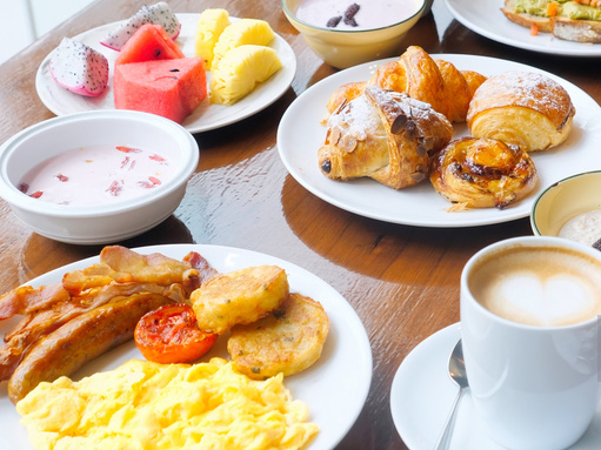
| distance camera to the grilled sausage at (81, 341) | 77 centimeters |
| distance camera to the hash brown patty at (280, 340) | 76 centimeters |
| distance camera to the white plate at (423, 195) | 93 centimeters |
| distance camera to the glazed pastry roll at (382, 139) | 93 centimeters |
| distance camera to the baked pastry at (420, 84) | 98 centimeters |
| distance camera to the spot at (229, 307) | 76 centimeters |
